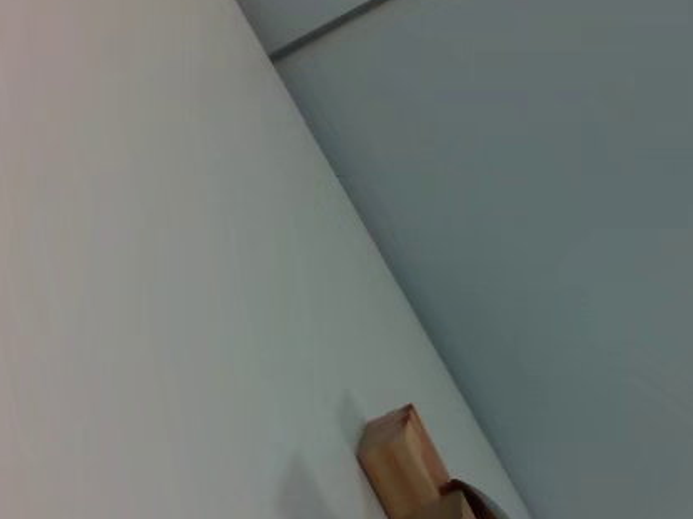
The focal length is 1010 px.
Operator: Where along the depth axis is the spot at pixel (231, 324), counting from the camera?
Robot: 22.1 cm
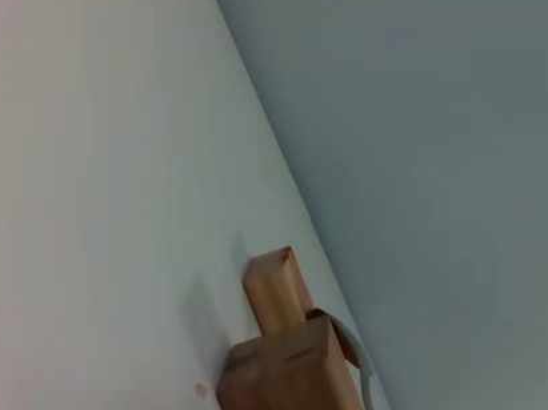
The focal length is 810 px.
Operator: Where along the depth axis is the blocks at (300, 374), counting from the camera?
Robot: 18.7 cm
